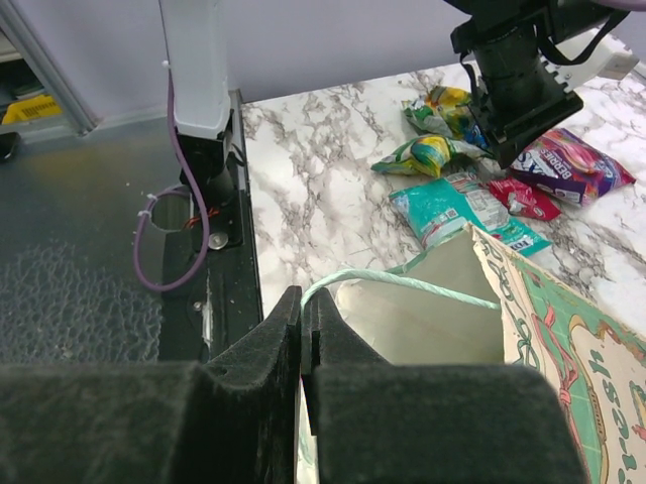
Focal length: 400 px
Estimate how far the point at (24, 152) lies from the teal packet near (454, 207) in the physical scene. Use cm. -> 76.6 centimeters
Which one is less deep in the scene, the teal packet near (454, 207) or the point at (561, 40)? -> The point at (561, 40)
Depth to the point at (547, 189), please. Use cm. -> 52.1 centimeters
Say which is more distant from the camera: the point at (223, 178) or the point at (626, 298). -> The point at (223, 178)
Q: distance between the point at (547, 189) and the point at (626, 298) in cm? -> 16.1 centimeters
Estimate the distance from the camera to the point at (193, 136). Use cm. -> 47.6 centimeters
Can you tell if the point at (528, 41) is closer to the camera than the point at (24, 152)? -> Yes
Estimate the true distance between the point at (193, 136) and the point at (561, 40). Use cm. -> 39.4 centimeters
